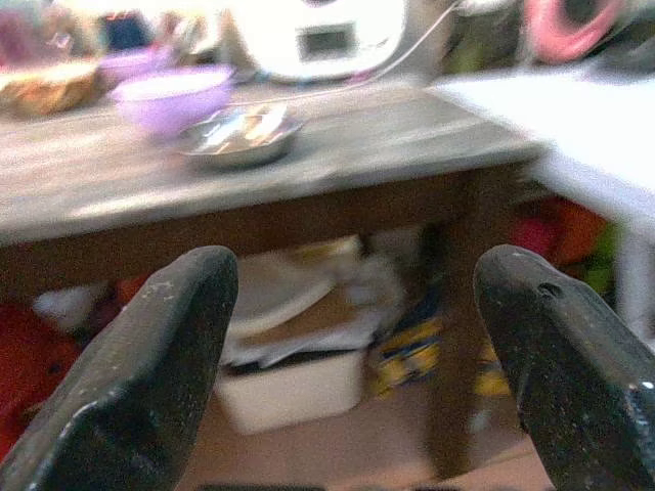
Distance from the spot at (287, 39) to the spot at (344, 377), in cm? Just about 70.1cm.
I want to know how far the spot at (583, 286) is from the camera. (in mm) 74mm from the camera.
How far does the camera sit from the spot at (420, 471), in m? Its depth is about 0.867m.
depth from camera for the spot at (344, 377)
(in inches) Roughly 36.6in from the viewpoint.
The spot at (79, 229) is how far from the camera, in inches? The spot at (79, 229) sits about 14.8in away.
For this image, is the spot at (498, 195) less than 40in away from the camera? yep
